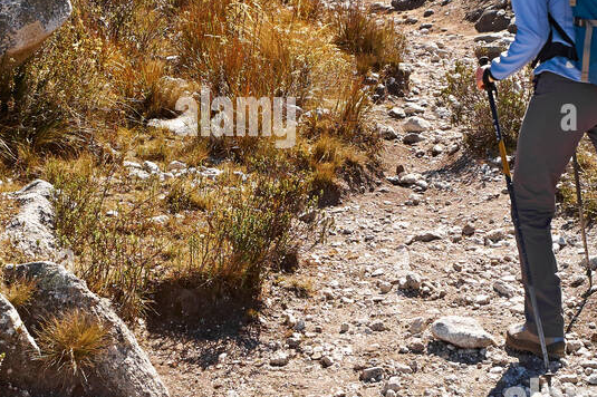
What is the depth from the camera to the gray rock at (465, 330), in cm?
457.8
